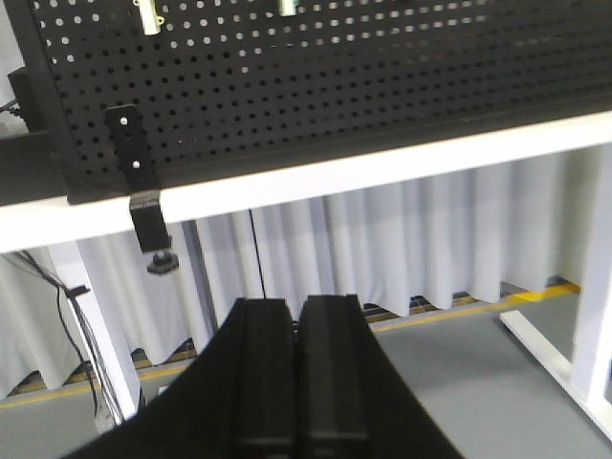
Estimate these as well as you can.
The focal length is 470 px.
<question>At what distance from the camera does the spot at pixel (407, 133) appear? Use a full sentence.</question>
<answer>From the viewpoint of this photo, the spot at pixel (407, 133) is 541 millimetres away.</answer>
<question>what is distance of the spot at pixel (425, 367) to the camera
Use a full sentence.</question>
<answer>The camera sees the spot at pixel (425, 367) at a depth of 1359 millimetres.</answer>
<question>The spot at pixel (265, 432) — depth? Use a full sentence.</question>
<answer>The camera is separated from the spot at pixel (265, 432) by 75 millimetres.</answer>
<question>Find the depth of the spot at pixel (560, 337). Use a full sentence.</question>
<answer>Along the camera's viewing axis, the spot at pixel (560, 337) is 1419 millimetres out.</answer>
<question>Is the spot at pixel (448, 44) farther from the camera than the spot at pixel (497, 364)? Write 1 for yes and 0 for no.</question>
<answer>0</answer>
